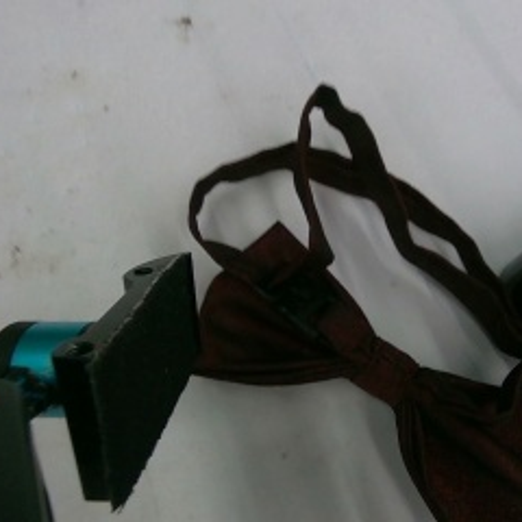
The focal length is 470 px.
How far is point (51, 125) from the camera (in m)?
0.17
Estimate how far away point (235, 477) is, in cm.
14.2
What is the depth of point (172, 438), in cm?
14.4
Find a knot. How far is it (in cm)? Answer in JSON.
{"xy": [388, 368], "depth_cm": 13.9}
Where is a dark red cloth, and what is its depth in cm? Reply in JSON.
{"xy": [290, 333], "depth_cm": 14.0}
